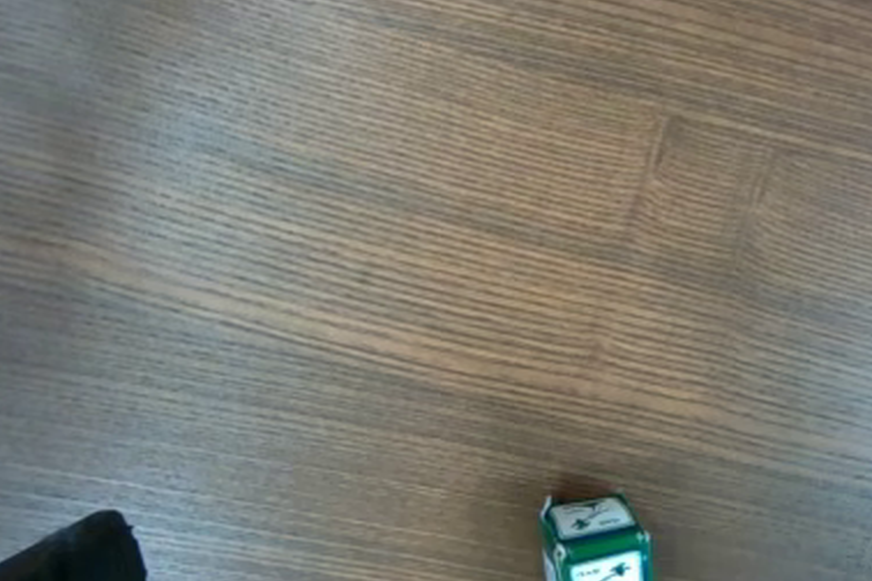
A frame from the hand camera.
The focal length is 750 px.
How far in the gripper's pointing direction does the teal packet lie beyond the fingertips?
9.4 cm
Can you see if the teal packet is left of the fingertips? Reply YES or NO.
NO
